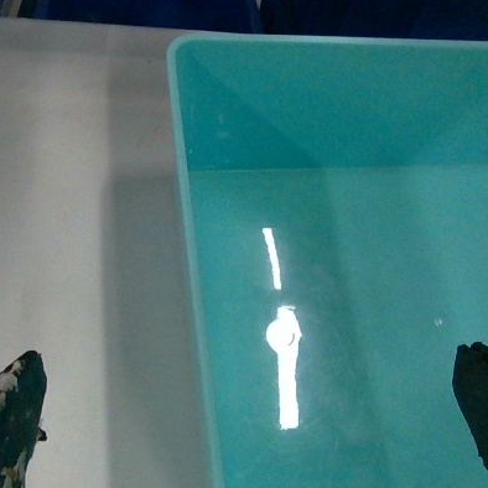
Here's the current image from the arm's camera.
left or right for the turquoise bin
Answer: Right
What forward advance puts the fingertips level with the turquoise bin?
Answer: Approx. 219 millimetres
